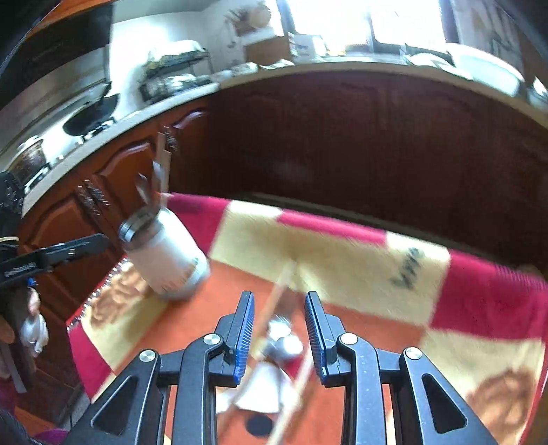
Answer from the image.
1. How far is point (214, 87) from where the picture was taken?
Somewhere near 93.9 cm.
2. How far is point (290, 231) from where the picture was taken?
Somewhere near 30.5 cm.
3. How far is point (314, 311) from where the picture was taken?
Somewhere near 9.8 cm.
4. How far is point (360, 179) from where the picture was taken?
Somewhere near 91.7 cm.
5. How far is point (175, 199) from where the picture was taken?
Somewhere near 46.2 cm.
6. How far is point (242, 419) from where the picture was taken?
Somewhere near 15.8 cm.
